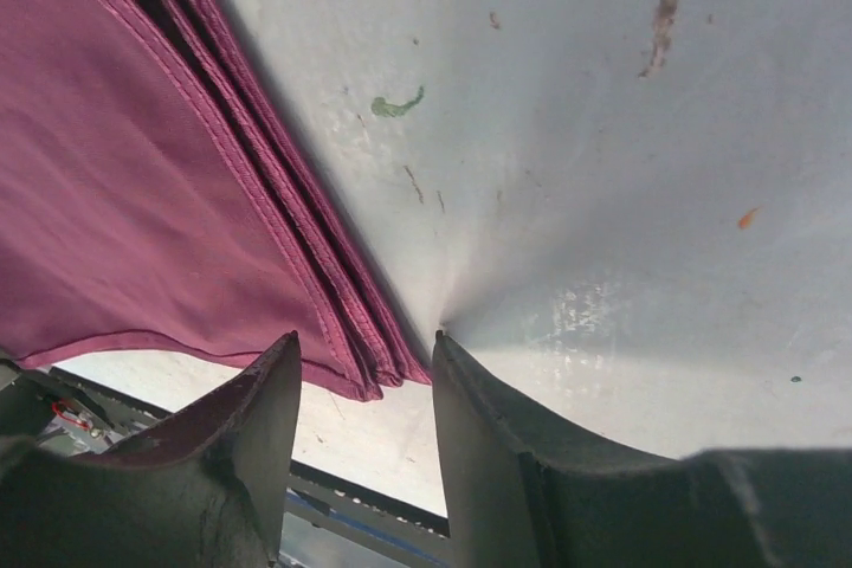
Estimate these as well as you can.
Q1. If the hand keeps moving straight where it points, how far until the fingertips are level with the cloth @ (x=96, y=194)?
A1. The approach depth from the fingertips to the cloth @ (x=96, y=194) is about 1.7 inches.

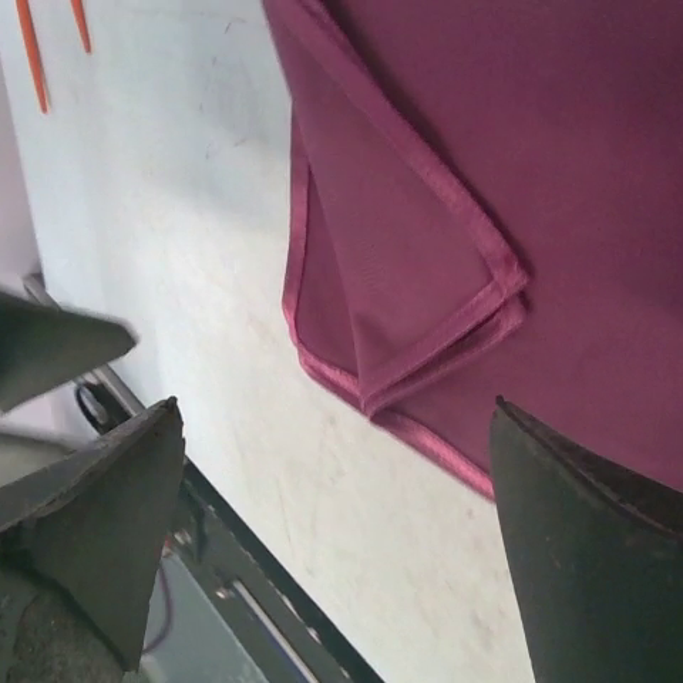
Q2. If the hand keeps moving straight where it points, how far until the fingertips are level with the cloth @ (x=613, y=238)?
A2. The approach depth from the fingertips to the cloth @ (x=613, y=238) is about 1.5 inches.

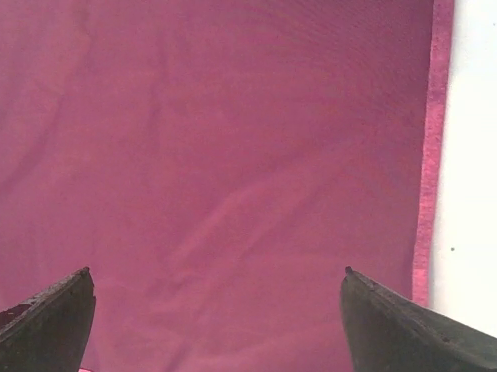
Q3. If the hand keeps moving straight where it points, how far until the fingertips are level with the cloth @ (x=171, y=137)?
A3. The approach depth from the fingertips to the cloth @ (x=171, y=137) is about 4.9 inches.

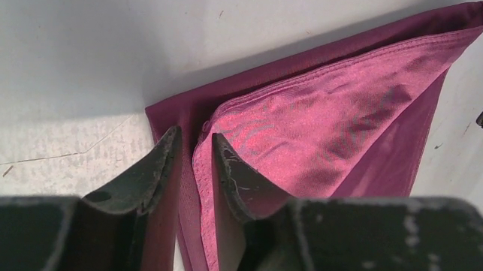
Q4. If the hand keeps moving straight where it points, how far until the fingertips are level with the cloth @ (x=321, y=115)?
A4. The approach depth from the fingertips to the cloth @ (x=321, y=115) is about 1.7 inches.

